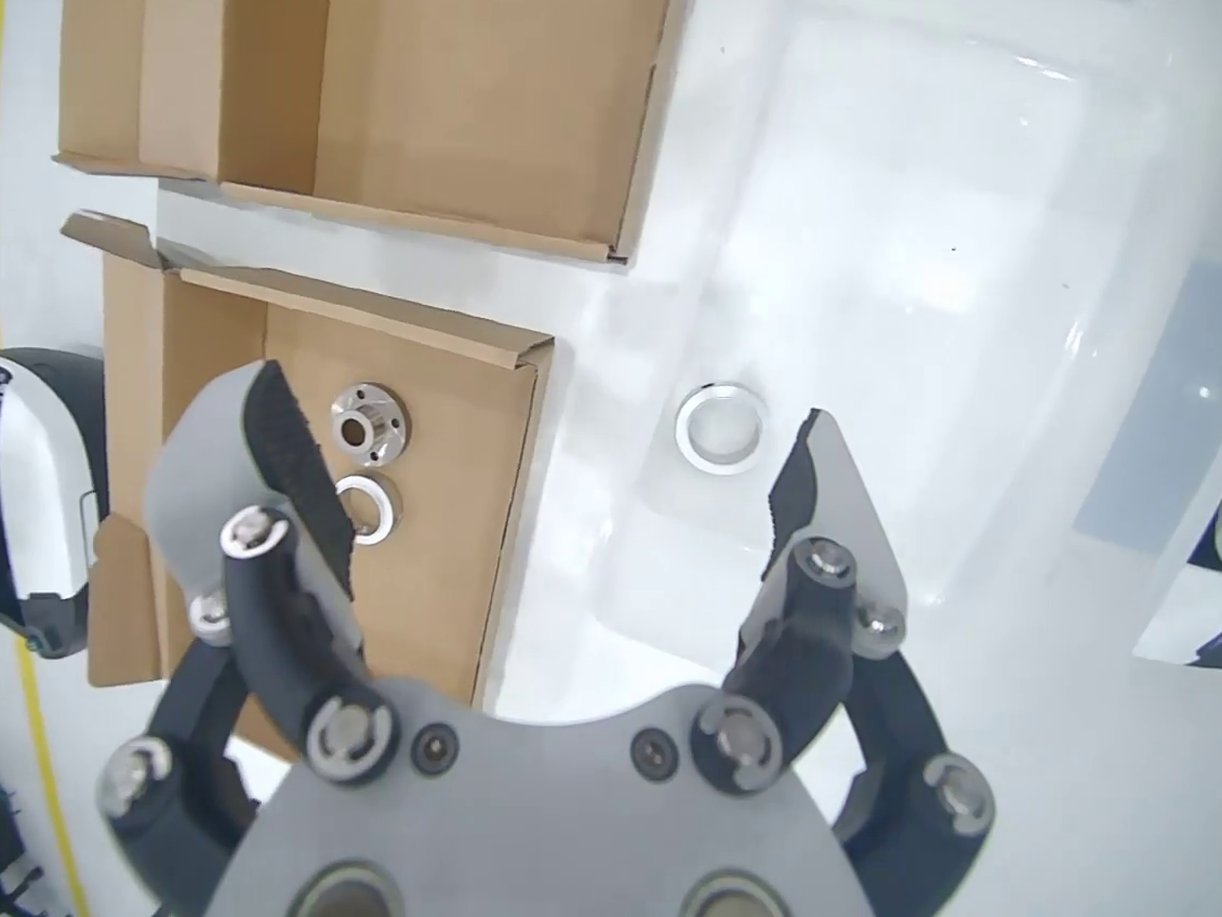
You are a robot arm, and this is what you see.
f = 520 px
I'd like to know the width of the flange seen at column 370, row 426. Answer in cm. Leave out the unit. 5.5
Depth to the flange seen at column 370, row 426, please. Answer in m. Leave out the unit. 0.320
